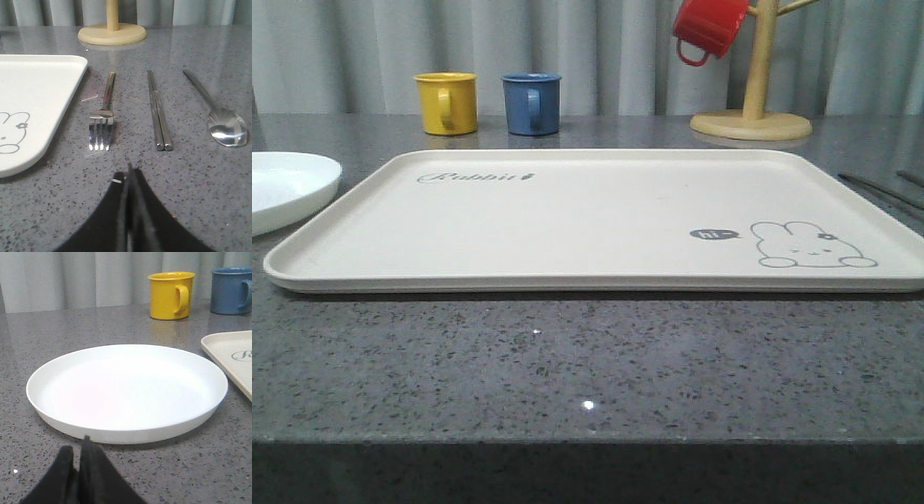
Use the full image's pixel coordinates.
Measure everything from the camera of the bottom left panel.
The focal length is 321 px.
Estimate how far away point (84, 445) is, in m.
0.119
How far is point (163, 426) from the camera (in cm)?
23.1
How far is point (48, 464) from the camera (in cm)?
23.4
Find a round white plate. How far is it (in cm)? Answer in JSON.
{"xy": [127, 391], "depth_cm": 32.7}
